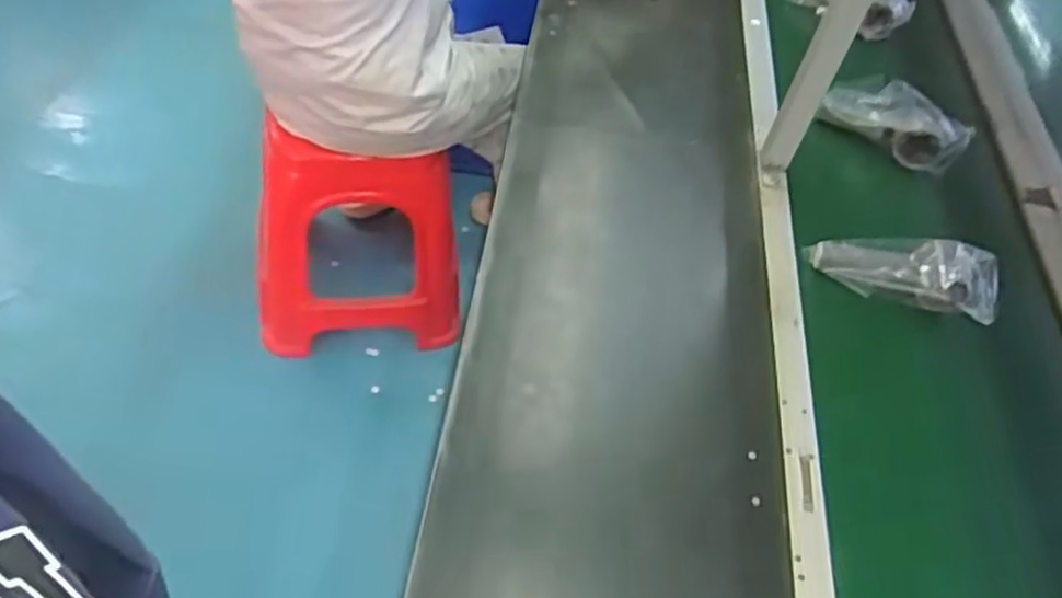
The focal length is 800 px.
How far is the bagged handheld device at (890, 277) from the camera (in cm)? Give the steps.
Endpoints: (803, 249), (998, 295)
True size ≈ 21.4 cm
Apparent size = sqrt((998 - 803)^2 + (295 - 249)^2) = 200 px
Depth = focal length * true size / apparent size = 800 * 21.4 / 200 = 85.6 cm
